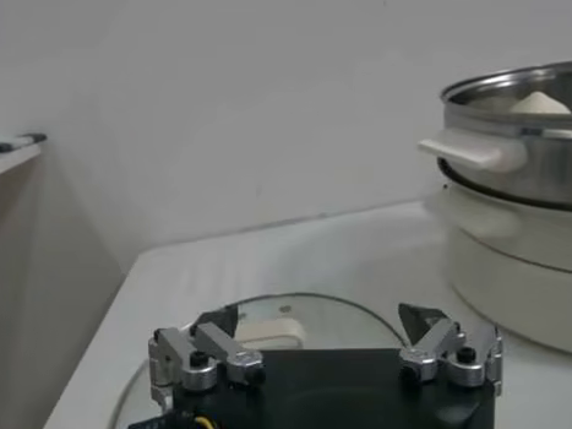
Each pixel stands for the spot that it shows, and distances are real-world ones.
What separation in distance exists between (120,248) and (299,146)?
360 millimetres

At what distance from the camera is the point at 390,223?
645 mm

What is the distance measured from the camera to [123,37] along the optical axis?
58.8cm

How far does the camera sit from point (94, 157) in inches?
25.67

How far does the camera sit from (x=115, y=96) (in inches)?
24.35

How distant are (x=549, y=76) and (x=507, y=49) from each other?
173 millimetres

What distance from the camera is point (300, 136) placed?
25.84 inches

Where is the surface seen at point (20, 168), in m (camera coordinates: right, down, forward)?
(-0.423, -0.073, 0.650)

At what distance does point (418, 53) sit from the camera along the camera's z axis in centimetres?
61.5

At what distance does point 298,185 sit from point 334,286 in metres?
0.23

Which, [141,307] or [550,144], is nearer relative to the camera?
[550,144]

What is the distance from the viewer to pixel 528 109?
44.1 centimetres

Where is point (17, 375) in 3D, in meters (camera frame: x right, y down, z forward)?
(-0.528, 0.317, 0.799)

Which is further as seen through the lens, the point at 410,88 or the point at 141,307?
the point at 410,88

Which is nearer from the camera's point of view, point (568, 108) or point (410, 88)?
point (568, 108)

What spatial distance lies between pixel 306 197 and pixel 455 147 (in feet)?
1.26

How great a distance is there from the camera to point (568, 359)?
349mm

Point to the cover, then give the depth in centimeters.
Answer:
[326, 309], 47.0 centimeters
